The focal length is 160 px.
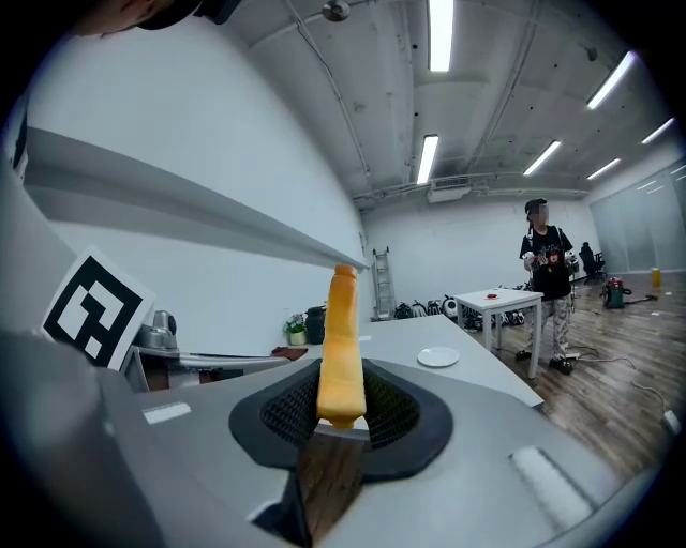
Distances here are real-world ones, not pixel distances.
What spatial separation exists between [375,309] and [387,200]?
9.036 ft

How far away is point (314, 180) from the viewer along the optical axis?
56.04 inches

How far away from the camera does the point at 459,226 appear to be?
3307 millimetres

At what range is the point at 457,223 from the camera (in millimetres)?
3327

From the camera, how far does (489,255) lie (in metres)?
3.03

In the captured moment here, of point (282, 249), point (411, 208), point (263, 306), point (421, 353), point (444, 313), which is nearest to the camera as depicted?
point (421, 353)

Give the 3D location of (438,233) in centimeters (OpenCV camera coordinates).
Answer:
(225.6, -98.4, 345.1)

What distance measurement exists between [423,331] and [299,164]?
1509 mm

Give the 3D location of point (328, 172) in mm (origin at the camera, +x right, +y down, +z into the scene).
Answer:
(-192, -1343, 1911)

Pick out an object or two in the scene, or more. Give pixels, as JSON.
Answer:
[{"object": "bread", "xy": [342, 337]}]

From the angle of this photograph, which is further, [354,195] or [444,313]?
[354,195]

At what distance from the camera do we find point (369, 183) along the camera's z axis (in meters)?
2.88

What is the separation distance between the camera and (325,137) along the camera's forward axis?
1826mm

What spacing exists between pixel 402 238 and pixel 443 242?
0.97m

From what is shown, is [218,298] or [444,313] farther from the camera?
[444,313]

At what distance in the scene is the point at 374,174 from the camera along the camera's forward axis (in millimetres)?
2920

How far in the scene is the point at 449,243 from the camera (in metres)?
3.36

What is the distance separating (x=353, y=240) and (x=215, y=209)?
2143 millimetres
